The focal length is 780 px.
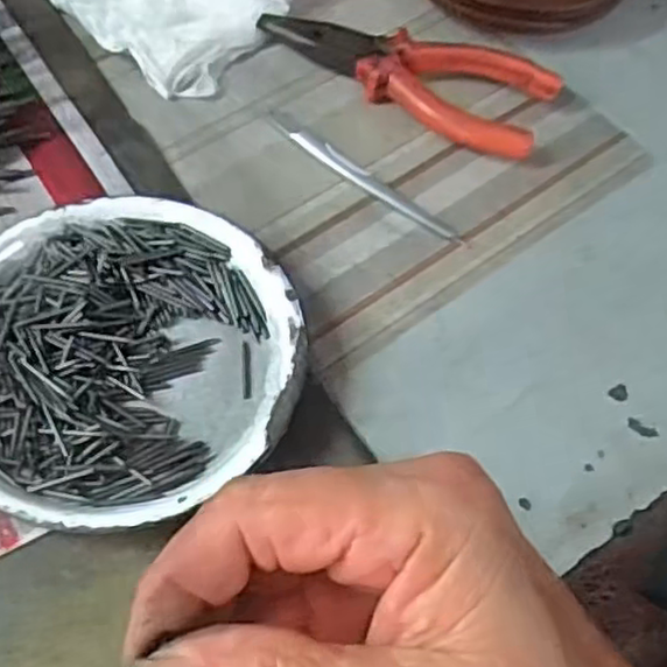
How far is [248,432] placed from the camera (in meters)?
0.27

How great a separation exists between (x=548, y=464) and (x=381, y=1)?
0.25 m

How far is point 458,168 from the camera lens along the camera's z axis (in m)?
0.36

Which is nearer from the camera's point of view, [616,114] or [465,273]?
[465,273]

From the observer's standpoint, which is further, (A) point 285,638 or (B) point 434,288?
(B) point 434,288

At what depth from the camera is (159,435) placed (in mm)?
270

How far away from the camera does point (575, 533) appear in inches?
10.76

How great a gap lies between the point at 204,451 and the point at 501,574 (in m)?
0.15

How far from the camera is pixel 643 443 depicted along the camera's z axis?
29.5 cm

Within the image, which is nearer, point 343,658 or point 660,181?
point 343,658

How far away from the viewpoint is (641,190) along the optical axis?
36.3 centimetres

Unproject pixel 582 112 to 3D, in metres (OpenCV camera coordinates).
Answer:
(0.117, -0.102, 0.389)

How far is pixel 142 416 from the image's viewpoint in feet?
0.89

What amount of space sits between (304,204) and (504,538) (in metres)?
0.22

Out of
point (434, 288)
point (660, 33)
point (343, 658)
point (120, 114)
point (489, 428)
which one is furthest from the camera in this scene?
point (660, 33)

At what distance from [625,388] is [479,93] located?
0.16 m

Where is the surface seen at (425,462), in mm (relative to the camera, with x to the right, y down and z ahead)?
(18, 26, 156)

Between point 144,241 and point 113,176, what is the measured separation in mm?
46

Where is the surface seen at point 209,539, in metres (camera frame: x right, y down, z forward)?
(-0.024, 0.041, 0.149)

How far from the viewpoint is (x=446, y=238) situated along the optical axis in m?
0.34

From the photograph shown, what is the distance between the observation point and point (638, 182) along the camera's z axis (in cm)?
36.5

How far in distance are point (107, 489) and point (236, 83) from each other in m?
0.21

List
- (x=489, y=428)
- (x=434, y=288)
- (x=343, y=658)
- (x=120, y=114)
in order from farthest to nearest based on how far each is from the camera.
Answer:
(x=120, y=114)
(x=434, y=288)
(x=489, y=428)
(x=343, y=658)
